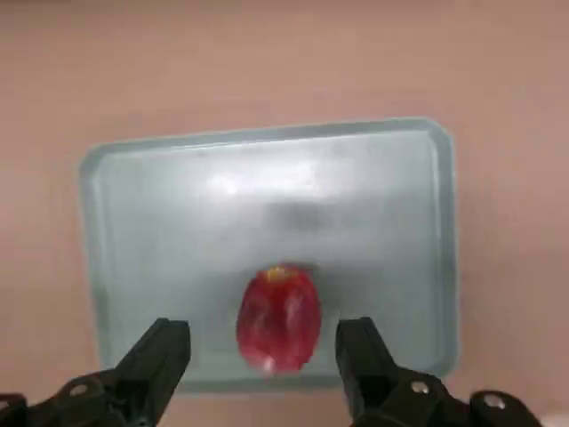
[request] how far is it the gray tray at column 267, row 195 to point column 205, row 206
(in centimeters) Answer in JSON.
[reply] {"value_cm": 6.1}
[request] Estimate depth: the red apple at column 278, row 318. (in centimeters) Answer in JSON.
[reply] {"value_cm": 26.0}
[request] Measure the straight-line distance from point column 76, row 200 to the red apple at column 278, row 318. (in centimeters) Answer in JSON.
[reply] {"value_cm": 23.7}
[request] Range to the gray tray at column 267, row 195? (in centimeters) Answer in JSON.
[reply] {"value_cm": 32.8}
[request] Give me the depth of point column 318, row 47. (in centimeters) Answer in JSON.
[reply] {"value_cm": 31.5}
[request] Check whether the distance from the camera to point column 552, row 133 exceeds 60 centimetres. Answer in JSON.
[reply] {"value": false}
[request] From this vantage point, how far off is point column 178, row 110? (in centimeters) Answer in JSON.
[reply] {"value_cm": 32.6}
